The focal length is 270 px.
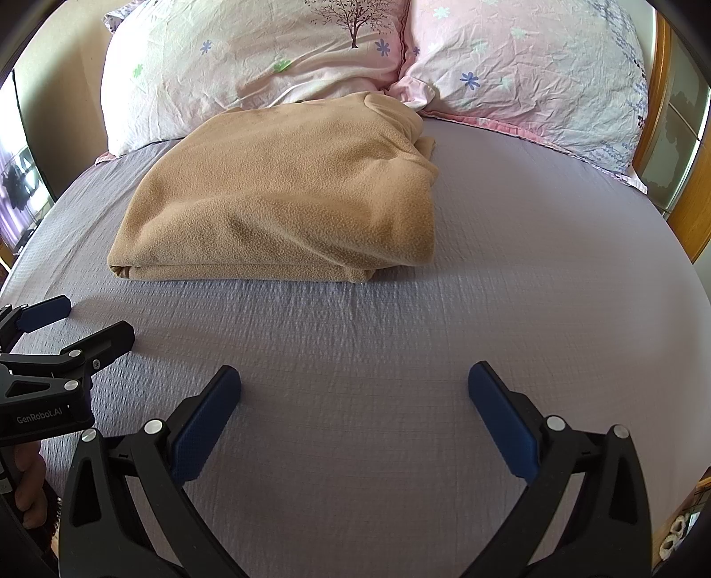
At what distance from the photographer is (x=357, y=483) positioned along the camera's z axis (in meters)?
0.09

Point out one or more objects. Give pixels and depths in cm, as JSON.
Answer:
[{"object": "bed", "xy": [511, 249], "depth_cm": 17.4}]

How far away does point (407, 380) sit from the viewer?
12.1cm

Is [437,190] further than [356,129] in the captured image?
Yes

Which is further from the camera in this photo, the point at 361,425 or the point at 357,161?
the point at 357,161

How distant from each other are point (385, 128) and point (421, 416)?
16.8 centimetres

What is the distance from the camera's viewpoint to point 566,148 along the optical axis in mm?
285

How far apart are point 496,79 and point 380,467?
1.311ft

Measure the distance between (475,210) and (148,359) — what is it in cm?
24.9

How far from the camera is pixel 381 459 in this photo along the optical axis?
0.329 feet

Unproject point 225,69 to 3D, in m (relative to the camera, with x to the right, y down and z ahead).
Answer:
(-0.167, -0.282, 0.238)

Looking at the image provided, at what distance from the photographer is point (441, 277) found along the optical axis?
15.6cm

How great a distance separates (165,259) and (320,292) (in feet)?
0.31

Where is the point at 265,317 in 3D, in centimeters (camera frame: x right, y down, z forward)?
(-4.6, 1.5, 13.8)

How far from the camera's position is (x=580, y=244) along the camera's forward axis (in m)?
0.18

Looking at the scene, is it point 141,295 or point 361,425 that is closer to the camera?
point 361,425

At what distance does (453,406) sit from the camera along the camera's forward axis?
11.3cm

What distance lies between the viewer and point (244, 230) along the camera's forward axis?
0.392ft
